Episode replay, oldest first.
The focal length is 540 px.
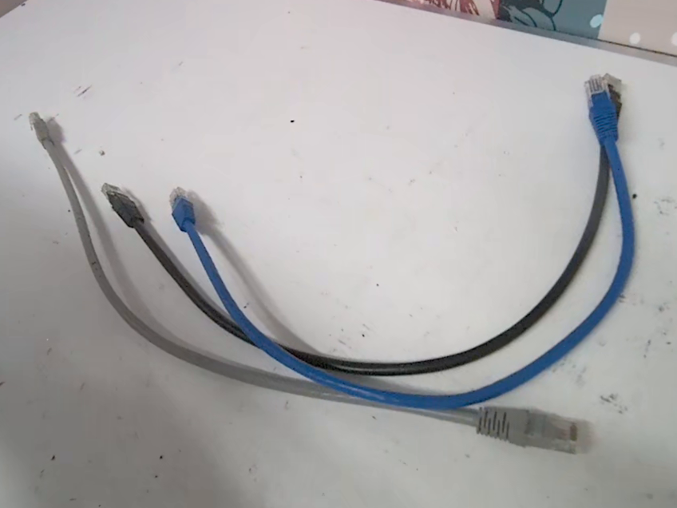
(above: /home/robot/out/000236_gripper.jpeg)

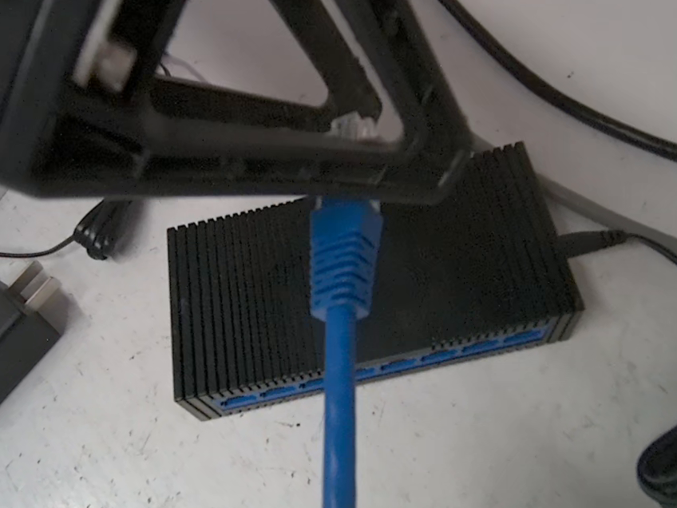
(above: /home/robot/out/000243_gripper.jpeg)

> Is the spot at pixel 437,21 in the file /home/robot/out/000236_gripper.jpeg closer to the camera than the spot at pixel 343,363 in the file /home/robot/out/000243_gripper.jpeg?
No.
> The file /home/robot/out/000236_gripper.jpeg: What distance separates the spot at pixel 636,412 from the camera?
9.4 inches.
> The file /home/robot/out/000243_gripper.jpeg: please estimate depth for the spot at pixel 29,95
2.6 inches.
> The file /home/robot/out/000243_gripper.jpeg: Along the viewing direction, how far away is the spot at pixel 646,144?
8.8 inches.
